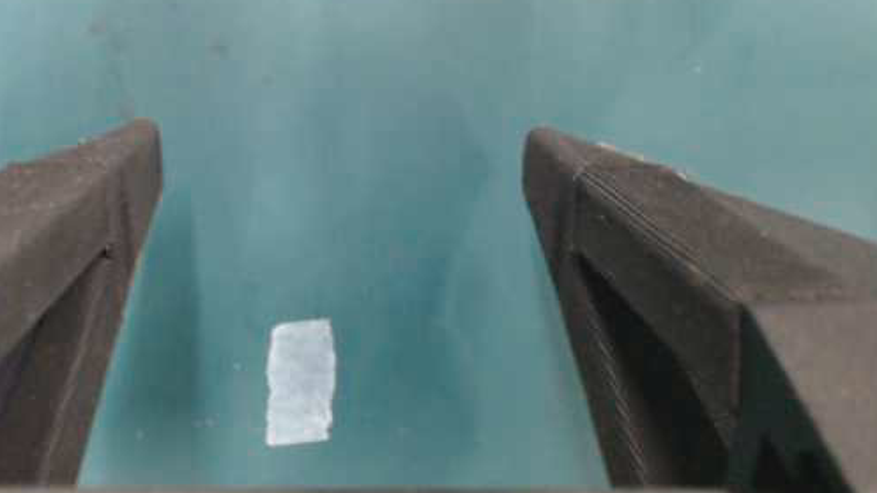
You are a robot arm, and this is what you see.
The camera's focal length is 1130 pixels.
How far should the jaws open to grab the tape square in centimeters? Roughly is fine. 1cm
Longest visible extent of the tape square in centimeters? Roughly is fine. 2cm
